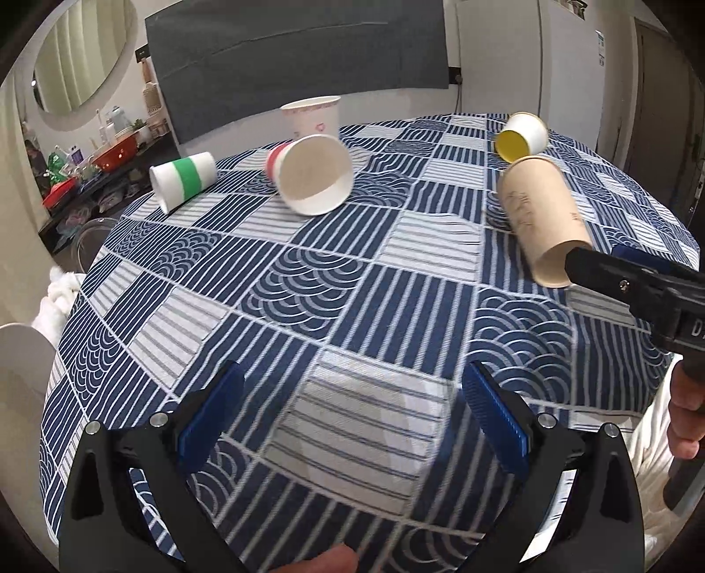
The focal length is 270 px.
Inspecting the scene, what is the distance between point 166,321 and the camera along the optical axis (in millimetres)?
175

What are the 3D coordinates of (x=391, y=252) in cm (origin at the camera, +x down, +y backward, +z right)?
(-2.5, -19.9, 3.0)

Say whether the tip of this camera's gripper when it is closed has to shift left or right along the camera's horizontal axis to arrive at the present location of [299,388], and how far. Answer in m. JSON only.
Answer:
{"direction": "left", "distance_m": 0.027}

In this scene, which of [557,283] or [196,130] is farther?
[196,130]

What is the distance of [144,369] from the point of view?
0.478ft

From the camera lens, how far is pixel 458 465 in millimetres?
97

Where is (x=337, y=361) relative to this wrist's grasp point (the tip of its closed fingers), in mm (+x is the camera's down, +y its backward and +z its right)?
(5, -12, -8)

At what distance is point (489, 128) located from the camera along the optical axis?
433mm

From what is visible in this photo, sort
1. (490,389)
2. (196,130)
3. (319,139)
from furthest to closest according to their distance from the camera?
(196,130)
(319,139)
(490,389)

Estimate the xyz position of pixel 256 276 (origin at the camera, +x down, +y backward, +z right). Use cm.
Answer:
(-0.8, -19.7, -7.2)

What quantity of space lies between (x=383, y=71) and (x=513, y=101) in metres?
0.513

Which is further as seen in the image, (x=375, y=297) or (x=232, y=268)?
(x=232, y=268)

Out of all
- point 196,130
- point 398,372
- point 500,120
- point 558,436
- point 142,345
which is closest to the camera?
point 558,436

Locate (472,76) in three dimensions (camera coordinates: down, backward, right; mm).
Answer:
(-904, -821, 518)

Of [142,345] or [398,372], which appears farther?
[142,345]

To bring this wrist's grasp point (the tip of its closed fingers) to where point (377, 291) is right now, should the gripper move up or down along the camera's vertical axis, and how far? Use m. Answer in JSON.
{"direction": "up", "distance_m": 0.032}

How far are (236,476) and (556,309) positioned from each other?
21.5cm

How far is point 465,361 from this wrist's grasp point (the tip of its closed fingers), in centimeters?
6.1

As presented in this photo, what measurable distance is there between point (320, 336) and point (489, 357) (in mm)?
97

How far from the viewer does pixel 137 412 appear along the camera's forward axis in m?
0.122

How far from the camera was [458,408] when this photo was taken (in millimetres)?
116

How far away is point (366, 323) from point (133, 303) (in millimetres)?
216

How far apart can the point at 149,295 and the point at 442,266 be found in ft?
0.820

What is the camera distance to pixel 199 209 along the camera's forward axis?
30.0cm

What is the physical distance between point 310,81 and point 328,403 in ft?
3.461

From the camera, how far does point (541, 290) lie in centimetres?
15.7

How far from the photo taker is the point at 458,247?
19.5 centimetres
